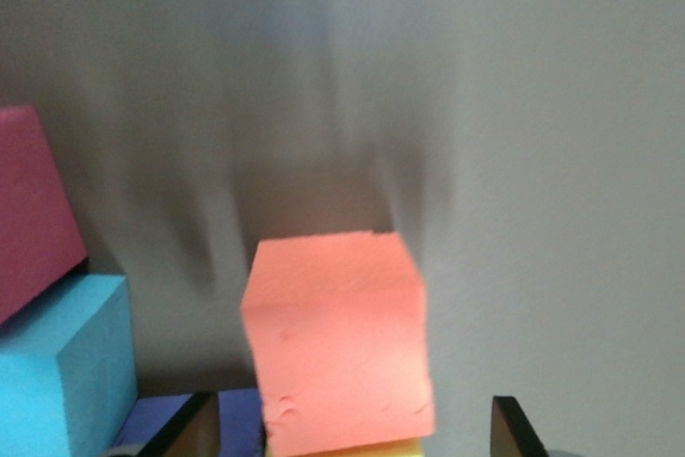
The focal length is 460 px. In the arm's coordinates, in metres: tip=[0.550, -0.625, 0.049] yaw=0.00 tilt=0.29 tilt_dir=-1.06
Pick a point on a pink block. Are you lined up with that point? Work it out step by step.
Pink block: pixel (335, 306)
Spot straight below the gripper: (356, 419)
Offset right in the picture ≈ -0.005 m
Offset up in the picture ≈ 0.048 m
Picture right, in the arm's axes = (cos(yaw), sin(yaw)) = (cos(0.00), sin(0.00)) = (1.000, 0.000)
Picture up, in the arm's axes = (-sin(yaw), cos(yaw)) = (0.000, 1.000)
Move = offset right × picture right + offset up × picture up = -0.005 × (1.000, 0.000) + 0.048 × (0.000, 1.000) = (-0.005, 0.048) m
Goal = tip + move = (0.550, -0.625) + (-0.005, 0.048) = (0.545, -0.577) m
Distance to move = √((-0.005)² + 0.048²) = 0.048 m
Lined up (within 0.02 m)? 0.048 ≥ 0.02, so no
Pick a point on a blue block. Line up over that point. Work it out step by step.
Blue block: pixel (67, 358)
Spot straight below the gripper: (356, 419)
Offset right in the picture ≈ -0.092 m
Offset up in the picture ≈ 0.031 m
Picture right, in the arm's axes = (cos(yaw), sin(yaw)) = (cos(0.00), sin(0.00)) = (1.000, 0.000)
Picture up, in the arm's axes = (-sin(yaw), cos(yaw)) = (0.000, 1.000)
Move = offset right × picture right + offset up × picture up = -0.092 × (1.000, 0.000) + 0.031 × (0.000, 1.000) = (-0.092, 0.031) m
Goal = tip + move = (0.550, -0.625) + (-0.092, 0.031) = (0.458, -0.594) m
Distance to move = √((-0.092)² + 0.031²) = 0.097 m
Lined up before the move (within 0.02 m)? 0.097 ≥ 0.02, so no
